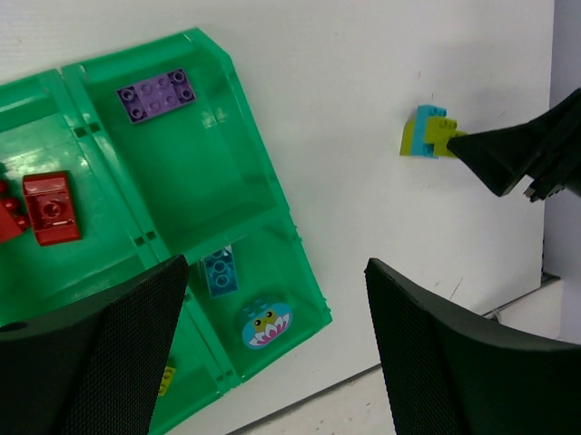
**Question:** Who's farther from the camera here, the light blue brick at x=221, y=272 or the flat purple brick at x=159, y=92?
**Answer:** the light blue brick

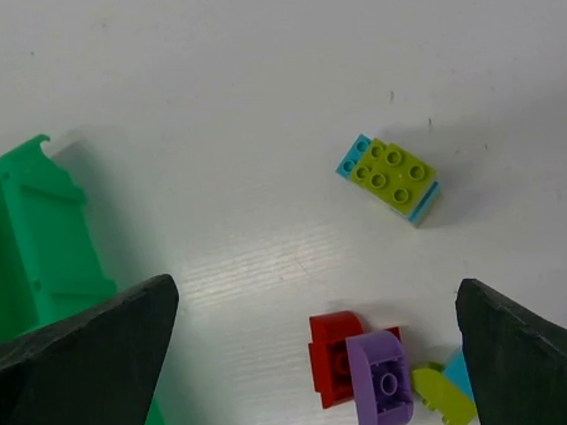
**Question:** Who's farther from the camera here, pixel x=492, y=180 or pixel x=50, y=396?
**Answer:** pixel x=492, y=180

